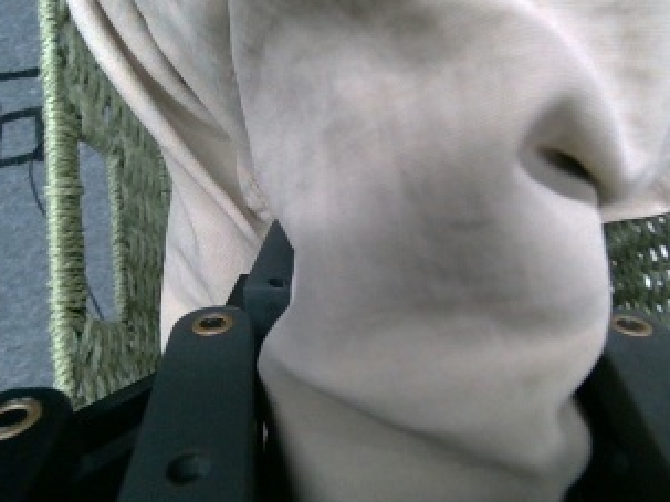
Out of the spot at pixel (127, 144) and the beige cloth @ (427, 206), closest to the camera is the beige cloth @ (427, 206).
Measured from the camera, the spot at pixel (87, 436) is 2.8 inches away.
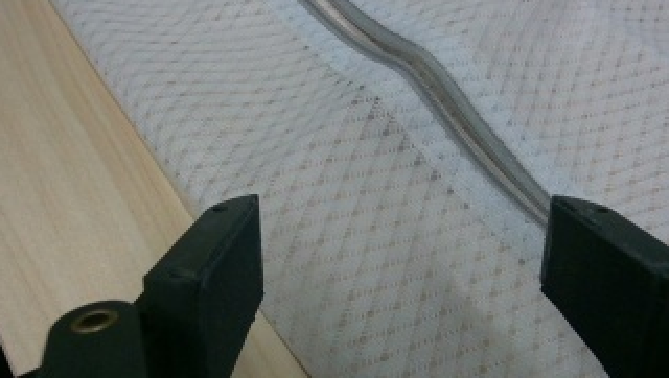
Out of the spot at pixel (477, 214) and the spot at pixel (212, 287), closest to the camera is the spot at pixel (212, 287).
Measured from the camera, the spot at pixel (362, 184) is 5.6 inches away.
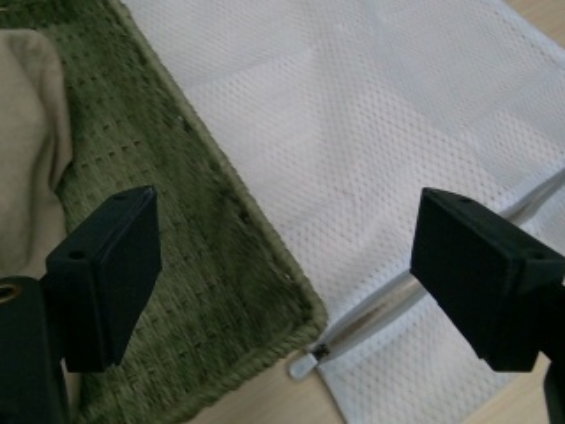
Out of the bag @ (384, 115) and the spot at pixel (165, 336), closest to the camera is the spot at pixel (165, 336).
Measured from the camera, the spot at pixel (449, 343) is 10.5 inches away.
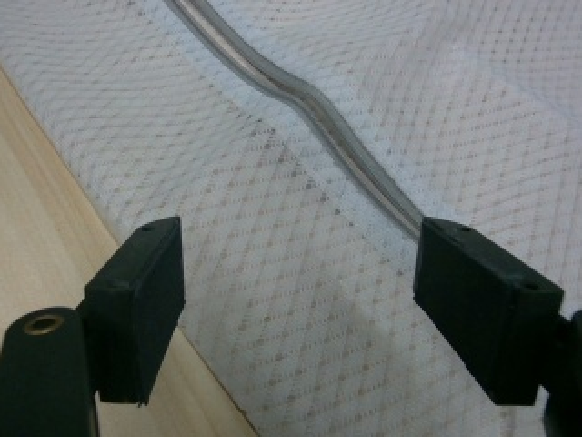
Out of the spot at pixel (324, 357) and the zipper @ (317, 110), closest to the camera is the spot at pixel (324, 357).
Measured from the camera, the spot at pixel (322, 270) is 5.2 inches away.
